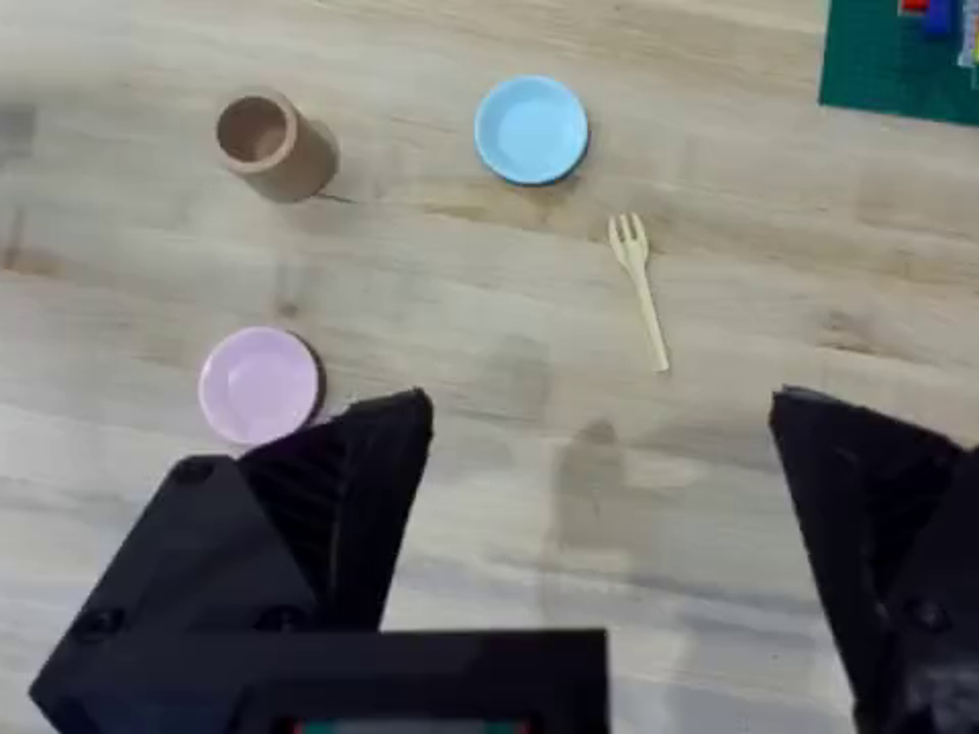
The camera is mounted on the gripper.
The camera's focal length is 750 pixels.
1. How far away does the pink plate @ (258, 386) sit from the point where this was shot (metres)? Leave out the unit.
0.502
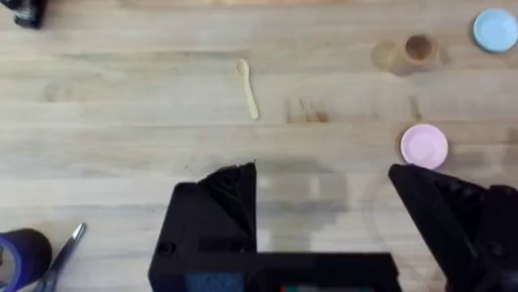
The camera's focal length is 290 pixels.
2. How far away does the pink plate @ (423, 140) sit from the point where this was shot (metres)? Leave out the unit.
0.508
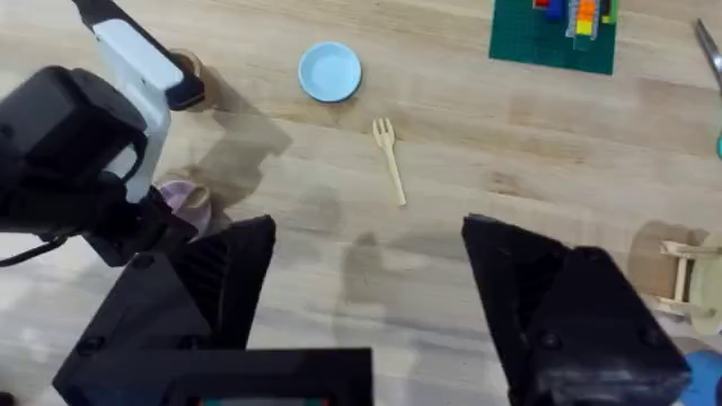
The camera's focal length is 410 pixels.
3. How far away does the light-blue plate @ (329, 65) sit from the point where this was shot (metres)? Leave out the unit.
0.528
